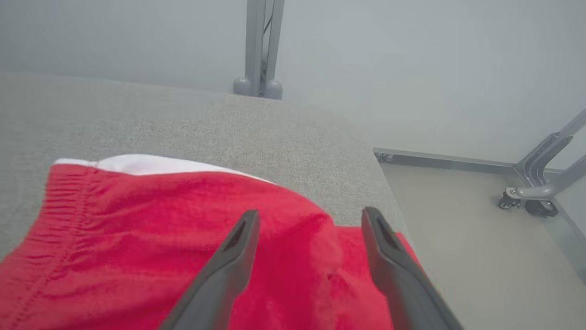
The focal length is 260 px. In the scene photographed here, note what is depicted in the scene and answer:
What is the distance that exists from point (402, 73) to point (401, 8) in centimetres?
13.4

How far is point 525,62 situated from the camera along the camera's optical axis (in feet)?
1.908

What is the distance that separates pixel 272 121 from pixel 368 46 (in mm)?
370

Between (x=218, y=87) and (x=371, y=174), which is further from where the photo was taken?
(x=218, y=87)

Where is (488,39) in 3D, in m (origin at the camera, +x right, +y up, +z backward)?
(0.426, 0.276, -0.555)

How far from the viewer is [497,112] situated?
673 millimetres

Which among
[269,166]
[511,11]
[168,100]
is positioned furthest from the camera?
[511,11]

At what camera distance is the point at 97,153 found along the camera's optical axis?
22.9cm

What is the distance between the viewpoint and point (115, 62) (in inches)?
22.78

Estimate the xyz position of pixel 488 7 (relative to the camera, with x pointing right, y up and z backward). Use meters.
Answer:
(0.394, 0.319, -0.515)

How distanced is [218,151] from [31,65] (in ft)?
2.005

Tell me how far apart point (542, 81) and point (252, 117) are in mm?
747

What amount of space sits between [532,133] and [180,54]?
96.9 cm

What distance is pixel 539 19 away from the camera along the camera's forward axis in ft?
1.711

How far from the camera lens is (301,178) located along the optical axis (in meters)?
0.251

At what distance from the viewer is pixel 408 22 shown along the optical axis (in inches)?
21.22

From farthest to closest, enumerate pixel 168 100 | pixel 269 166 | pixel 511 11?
pixel 511 11, pixel 168 100, pixel 269 166

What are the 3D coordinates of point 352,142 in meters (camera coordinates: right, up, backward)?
(0.076, 0.028, -0.327)

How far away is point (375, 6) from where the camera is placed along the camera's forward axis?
522mm

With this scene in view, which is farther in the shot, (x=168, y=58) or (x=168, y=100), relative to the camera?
(x=168, y=58)

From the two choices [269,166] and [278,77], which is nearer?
[269,166]

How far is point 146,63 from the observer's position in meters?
0.582

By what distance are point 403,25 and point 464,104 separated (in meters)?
0.281
